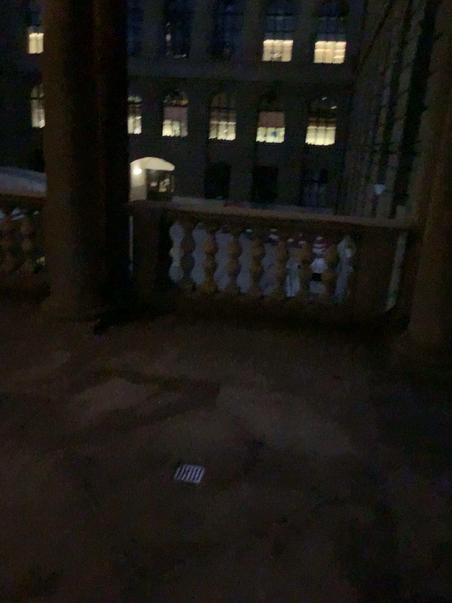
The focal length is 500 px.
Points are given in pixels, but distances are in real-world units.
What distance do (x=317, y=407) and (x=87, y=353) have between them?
5.69 ft

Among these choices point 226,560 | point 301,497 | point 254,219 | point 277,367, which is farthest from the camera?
point 254,219

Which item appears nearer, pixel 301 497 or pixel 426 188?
pixel 301 497

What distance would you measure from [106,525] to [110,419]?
86 cm

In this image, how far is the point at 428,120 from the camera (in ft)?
13.3

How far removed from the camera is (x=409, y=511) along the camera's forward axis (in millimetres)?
2285

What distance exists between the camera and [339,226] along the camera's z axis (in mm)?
4324

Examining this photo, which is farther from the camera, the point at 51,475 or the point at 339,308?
the point at 339,308

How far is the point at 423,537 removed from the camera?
213cm

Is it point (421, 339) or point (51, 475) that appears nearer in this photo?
point (51, 475)

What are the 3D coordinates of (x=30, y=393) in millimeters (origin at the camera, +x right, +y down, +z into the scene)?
(-1225, 620, 3148)

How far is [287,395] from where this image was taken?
10.9ft

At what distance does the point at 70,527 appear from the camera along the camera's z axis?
2082 millimetres

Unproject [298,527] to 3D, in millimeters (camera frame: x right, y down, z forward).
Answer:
(319, 1005, 2158)

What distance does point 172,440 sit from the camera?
2760mm

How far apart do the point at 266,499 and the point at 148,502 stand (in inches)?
21.3

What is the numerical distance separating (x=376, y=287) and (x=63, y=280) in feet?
8.77

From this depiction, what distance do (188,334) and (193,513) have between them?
2112mm

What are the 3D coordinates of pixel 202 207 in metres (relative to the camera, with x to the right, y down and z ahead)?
(-0.20, -0.79, 4.50)

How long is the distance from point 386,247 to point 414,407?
1556 mm

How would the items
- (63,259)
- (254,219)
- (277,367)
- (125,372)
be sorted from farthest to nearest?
(254,219) → (63,259) → (277,367) → (125,372)

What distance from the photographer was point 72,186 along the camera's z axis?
3939mm

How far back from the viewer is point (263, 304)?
4688 millimetres
